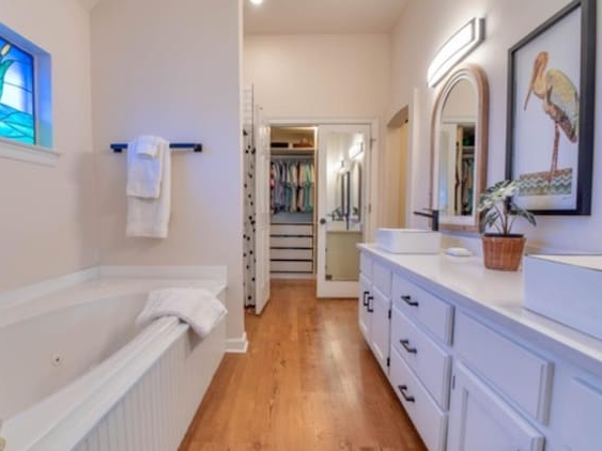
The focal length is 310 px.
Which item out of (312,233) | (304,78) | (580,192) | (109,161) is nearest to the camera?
(580,192)

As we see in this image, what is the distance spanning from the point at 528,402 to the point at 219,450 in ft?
3.99

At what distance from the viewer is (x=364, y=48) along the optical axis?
11.0 ft

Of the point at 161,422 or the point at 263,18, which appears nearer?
the point at 161,422

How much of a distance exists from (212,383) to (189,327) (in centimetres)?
65

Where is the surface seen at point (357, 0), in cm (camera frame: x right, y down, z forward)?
(51, -203, 280)

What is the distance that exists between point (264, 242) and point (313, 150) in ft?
6.35

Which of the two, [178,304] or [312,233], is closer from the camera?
[178,304]

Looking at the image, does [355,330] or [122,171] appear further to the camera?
[355,330]

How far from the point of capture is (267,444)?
1.39 meters

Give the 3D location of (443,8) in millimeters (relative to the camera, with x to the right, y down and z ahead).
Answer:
(987, -1513, 2171)

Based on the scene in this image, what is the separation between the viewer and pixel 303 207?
4594mm

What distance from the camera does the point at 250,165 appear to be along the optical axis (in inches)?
115

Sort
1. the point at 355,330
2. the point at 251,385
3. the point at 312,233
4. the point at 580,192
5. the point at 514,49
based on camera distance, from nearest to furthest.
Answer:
the point at 580,192
the point at 514,49
the point at 251,385
the point at 355,330
the point at 312,233

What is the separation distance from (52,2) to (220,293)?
2.03 metres

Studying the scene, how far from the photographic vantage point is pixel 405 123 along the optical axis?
341 centimetres

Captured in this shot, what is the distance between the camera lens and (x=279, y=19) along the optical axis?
10.1 feet

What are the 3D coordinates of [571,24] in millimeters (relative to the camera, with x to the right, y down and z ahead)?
(978, -729, 1136)

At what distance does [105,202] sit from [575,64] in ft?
8.73

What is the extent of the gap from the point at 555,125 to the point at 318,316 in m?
2.36

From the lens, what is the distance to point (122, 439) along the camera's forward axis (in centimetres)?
88

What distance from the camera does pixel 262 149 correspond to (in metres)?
2.99

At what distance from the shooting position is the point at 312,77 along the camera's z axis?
3.38 meters
